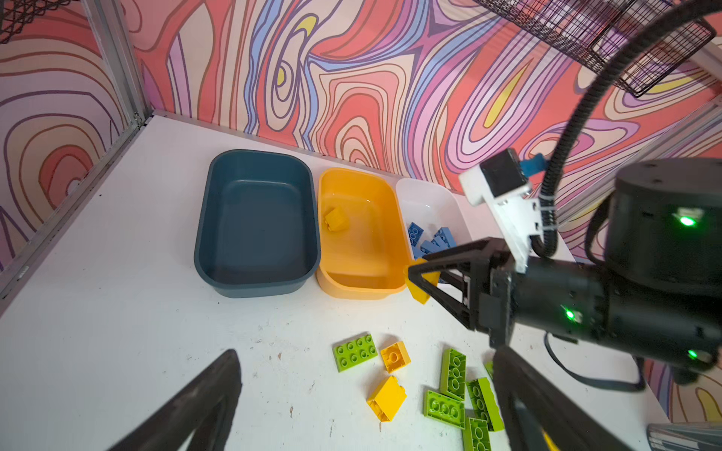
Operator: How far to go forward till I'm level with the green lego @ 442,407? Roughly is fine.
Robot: approximately 16 cm
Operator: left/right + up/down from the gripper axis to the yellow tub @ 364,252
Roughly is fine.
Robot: right: 1 cm, down: 18 cm
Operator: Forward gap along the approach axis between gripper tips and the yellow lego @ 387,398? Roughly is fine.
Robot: approximately 14 cm
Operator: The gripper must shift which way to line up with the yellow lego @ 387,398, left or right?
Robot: right
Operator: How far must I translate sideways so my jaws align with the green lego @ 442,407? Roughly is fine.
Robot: right: 12 cm
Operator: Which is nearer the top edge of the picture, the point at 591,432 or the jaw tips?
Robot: the jaw tips
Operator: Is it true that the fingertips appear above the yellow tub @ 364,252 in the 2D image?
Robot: no
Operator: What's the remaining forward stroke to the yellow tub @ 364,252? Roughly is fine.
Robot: approximately 35 cm
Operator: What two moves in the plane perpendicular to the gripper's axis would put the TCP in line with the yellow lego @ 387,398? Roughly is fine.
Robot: right: 4 cm, down: 26 cm
